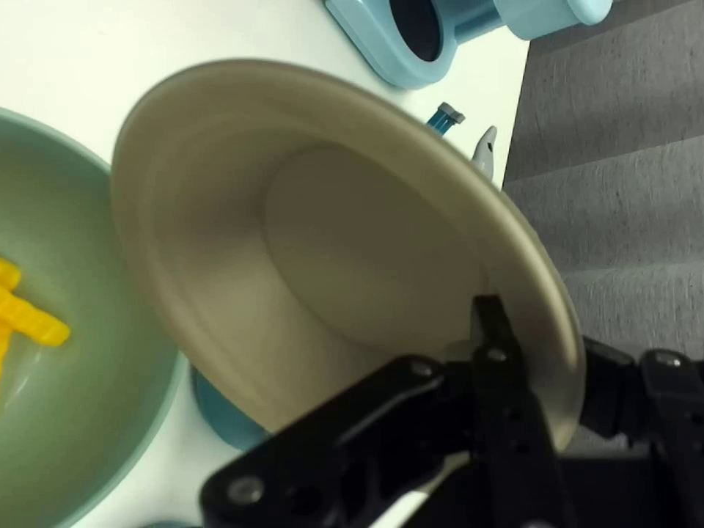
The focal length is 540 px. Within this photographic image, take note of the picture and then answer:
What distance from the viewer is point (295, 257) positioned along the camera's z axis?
0.687ft

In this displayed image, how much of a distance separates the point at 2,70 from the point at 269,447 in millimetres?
286

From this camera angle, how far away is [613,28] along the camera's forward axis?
103.1 cm

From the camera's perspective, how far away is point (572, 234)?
3.212ft

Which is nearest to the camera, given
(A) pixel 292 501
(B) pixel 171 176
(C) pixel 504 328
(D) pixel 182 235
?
(A) pixel 292 501

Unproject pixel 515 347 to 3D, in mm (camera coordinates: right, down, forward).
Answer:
(40, 21, 129)

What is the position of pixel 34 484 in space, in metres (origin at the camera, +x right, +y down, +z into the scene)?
(-0.132, 0.092, 0.238)

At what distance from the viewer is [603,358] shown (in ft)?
0.398

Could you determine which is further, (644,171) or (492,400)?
(644,171)

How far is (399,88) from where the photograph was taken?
1.782ft

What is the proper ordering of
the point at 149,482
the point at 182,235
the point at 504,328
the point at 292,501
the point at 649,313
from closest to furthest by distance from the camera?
the point at 292,501, the point at 504,328, the point at 182,235, the point at 149,482, the point at 649,313

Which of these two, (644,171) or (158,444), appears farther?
(644,171)

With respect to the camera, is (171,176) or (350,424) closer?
(350,424)

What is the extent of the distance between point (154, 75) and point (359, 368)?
0.248 metres

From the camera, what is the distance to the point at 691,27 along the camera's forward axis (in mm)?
931

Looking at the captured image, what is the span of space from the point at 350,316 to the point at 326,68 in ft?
1.050

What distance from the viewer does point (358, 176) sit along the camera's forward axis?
17.2 centimetres

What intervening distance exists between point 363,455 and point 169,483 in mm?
284

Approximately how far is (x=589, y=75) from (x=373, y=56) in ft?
2.425

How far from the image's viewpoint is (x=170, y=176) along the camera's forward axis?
17.0 centimetres

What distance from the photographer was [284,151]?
0.176 metres

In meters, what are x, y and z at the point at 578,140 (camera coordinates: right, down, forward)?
(0.446, -0.244, 1.028)

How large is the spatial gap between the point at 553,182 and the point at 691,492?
1.047 m
